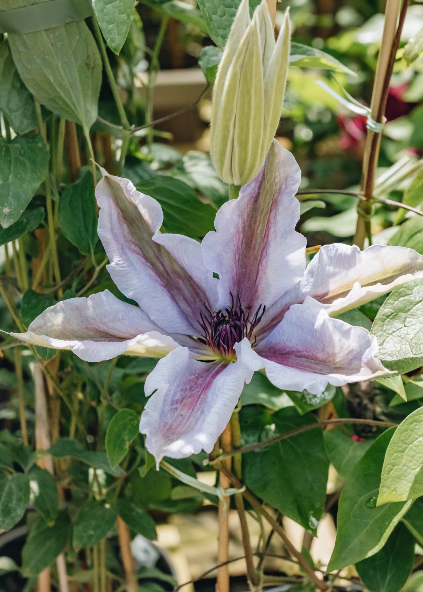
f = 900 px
(1) Jaw opening for the flower center near (228, 327), in inches? Tell me briefly.
Solution: The flower center near (228, 327): about 1.0 inches.
(2) Which is nearer in depth, the green plant stem near (50, 205) or the flower center near (228, 327)? Tell me briefly.
Solution: Closer: the flower center
